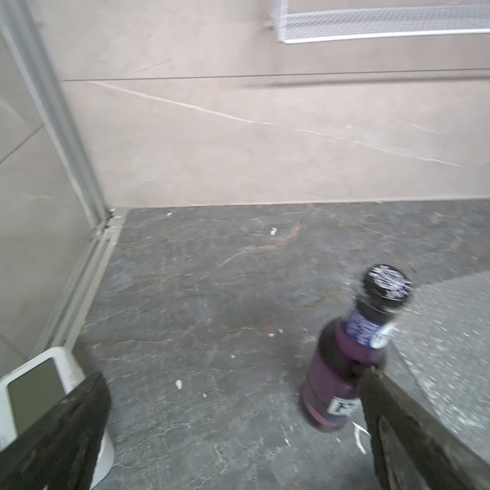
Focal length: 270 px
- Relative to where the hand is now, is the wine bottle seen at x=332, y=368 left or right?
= right
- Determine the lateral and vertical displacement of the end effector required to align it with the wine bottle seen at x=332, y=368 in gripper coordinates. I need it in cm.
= right: 7.8, down: 10.1
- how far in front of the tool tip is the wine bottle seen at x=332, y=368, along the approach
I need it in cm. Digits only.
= 8.9
